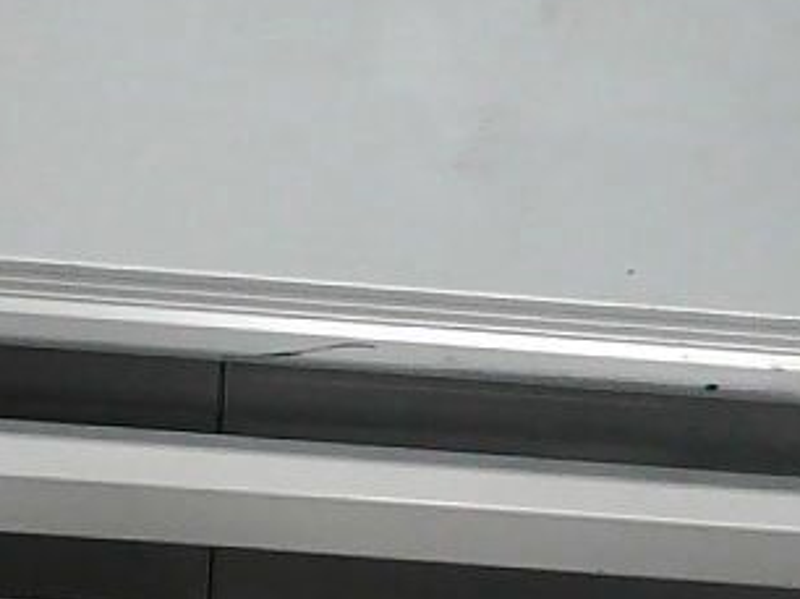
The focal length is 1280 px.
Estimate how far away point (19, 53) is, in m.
0.243
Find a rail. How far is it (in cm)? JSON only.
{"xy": [257, 304], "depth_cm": 27.3}
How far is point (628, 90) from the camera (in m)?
0.242
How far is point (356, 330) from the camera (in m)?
0.271
